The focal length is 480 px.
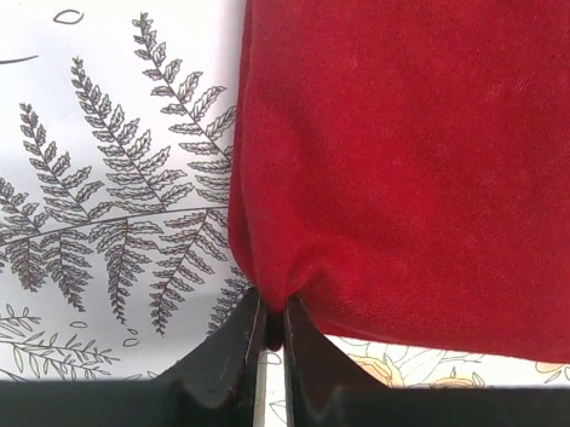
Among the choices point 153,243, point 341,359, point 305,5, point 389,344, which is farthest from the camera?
point 389,344

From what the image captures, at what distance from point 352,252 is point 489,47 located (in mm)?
65

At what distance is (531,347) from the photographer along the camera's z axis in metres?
0.17

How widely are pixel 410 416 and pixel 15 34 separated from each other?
12.3cm

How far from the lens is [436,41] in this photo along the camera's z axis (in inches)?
4.82

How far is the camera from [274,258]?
0.430ft

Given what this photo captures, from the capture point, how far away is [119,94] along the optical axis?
0.12 m

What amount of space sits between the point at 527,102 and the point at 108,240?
0.403ft

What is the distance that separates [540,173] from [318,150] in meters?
0.07

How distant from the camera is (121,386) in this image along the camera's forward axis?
3.3cm

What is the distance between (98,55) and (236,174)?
4.5 centimetres

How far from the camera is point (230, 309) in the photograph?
0.492ft

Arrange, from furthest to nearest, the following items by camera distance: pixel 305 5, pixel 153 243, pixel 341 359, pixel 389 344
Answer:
pixel 389 344 > pixel 153 243 > pixel 305 5 > pixel 341 359

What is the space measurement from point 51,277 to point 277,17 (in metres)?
0.10

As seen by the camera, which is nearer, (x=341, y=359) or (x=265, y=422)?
(x=341, y=359)

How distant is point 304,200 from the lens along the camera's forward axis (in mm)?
130

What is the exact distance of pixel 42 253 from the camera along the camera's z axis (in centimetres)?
13.4

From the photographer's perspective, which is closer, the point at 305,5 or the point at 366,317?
the point at 305,5

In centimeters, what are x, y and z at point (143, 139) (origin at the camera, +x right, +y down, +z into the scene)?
(-3.8, -2.0, 12.7)

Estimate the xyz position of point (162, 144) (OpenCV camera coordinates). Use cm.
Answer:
(-3.3, -1.8, 12.8)

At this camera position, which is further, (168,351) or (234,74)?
(168,351)

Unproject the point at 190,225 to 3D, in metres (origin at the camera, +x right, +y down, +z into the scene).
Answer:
(-0.027, 0.004, 0.138)

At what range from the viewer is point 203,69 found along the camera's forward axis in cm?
12.3
